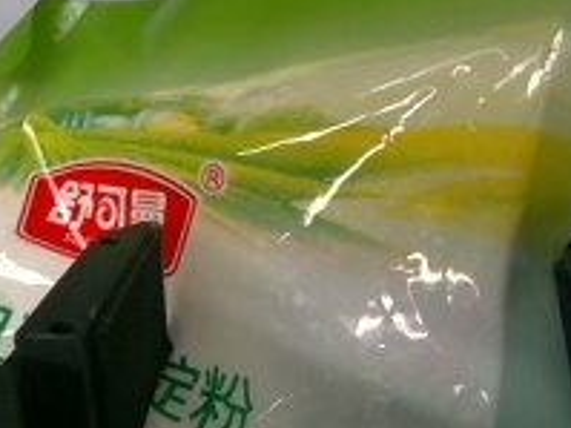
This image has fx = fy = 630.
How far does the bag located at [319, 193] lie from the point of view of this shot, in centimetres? 8.3 cm
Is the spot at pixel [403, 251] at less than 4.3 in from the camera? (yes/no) Yes
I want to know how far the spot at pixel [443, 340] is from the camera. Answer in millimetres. 74 mm
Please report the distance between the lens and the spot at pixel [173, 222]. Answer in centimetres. 8.7 cm
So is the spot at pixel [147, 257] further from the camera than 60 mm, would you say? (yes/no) Yes
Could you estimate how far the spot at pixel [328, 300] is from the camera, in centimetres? 7.7 cm
